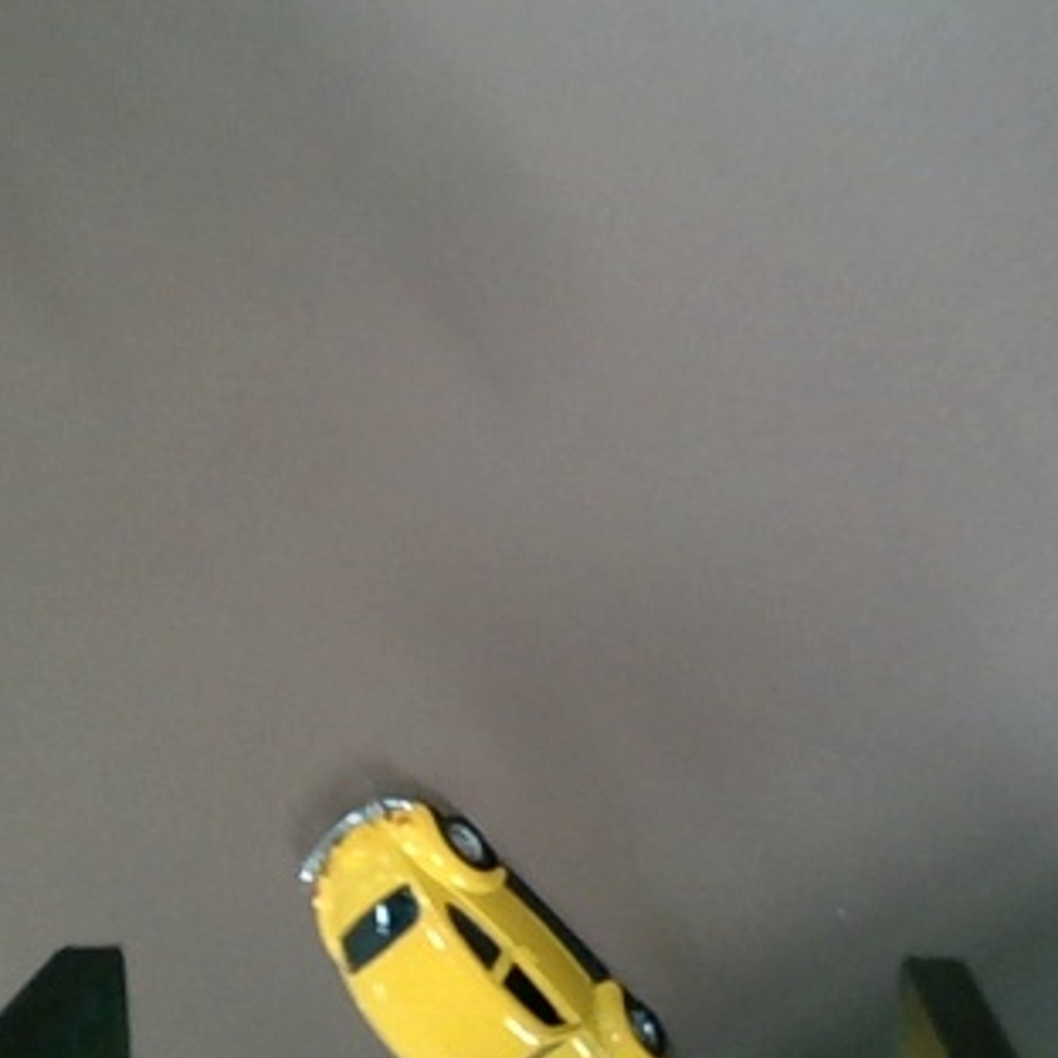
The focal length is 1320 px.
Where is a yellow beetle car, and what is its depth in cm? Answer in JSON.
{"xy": [473, 978], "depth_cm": 31.7}
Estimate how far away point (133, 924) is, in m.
0.369
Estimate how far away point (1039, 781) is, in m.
0.323
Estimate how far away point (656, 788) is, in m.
0.338
